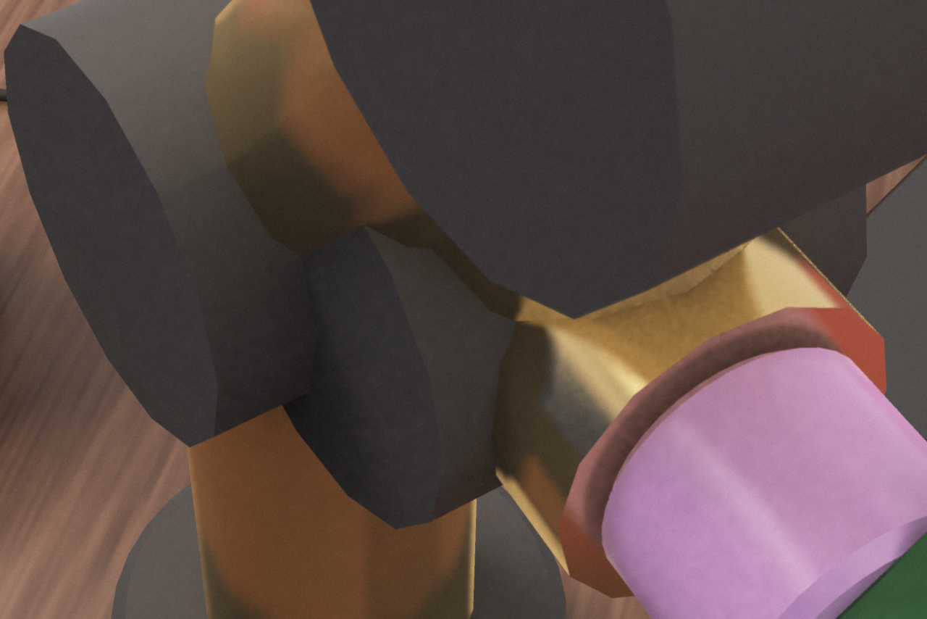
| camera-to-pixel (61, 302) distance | 0.675 m. |
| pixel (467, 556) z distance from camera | 0.530 m. |
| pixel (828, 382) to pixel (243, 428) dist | 0.150 m. |
